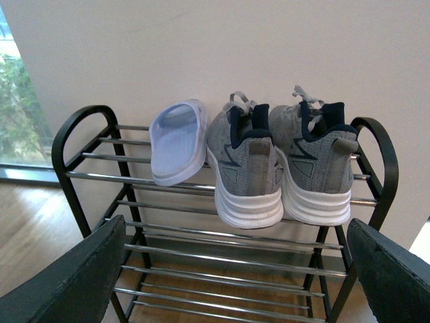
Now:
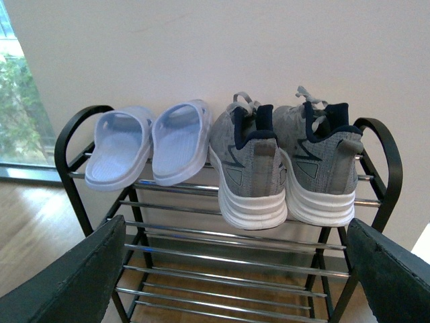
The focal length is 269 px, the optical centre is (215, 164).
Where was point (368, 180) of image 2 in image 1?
[365, 179]
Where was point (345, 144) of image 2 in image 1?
[339, 143]
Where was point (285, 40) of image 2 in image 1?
[282, 39]
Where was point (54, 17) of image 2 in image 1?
[50, 17]
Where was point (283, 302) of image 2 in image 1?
[282, 302]
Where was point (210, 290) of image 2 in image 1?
[209, 290]
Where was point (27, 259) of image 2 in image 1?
[25, 260]
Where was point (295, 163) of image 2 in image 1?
[291, 163]
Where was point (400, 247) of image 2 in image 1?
on the gripper
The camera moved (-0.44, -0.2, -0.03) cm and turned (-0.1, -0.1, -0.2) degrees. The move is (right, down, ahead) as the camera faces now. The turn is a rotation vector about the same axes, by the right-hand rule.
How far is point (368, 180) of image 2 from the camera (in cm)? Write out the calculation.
Match in image 1: (365, 179)
Lens distortion: small
Corrected for the turn = (365, 179) rotated by (0.1, 0.1, 0.2) degrees = (366, 179)
Disparity in x = 366 - 368 = -2 px, too small to triangulate
Estimated depth ≈ 40.0 cm
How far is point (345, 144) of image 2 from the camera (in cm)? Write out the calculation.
Match in image 1: (339, 143)
Lens distortion: small
Corrected for the turn = (339, 143) rotated by (0.1, 0.1, 0.2) degrees = (340, 143)
Disparity in x = 340 - 345 = -5 px, too small to triangulate
Estimated depth ≈ 26.9 cm
